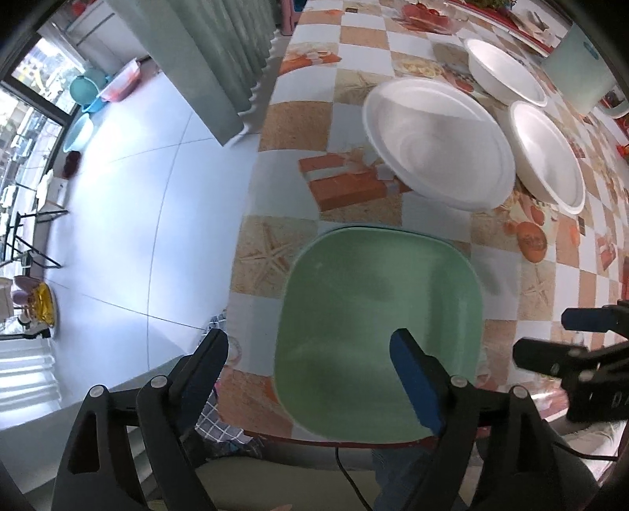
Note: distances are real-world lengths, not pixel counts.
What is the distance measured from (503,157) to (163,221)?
992mm

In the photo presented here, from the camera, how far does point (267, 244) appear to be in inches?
7.08

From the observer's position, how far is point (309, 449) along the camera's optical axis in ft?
2.11

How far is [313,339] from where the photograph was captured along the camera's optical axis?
6.37 inches

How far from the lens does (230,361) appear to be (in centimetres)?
17.7

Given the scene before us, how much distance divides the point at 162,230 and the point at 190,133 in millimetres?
437

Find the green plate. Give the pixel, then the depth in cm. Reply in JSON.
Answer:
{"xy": [377, 315], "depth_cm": 16.3}

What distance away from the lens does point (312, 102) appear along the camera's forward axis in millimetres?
190

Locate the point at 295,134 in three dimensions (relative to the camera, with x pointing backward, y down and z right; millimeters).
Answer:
(-188, -118, -14)

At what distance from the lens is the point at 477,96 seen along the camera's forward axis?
0.18 m

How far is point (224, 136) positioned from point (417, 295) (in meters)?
0.87

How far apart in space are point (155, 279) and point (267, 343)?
83.2cm

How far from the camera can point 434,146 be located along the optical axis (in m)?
0.18

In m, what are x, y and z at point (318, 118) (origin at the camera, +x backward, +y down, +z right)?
(-0.187, -0.135, 0.006)

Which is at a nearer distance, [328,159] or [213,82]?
[328,159]

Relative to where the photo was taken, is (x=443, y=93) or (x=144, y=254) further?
(x=144, y=254)

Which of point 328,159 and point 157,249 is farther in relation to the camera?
point 157,249

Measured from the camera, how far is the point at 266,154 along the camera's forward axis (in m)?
0.19
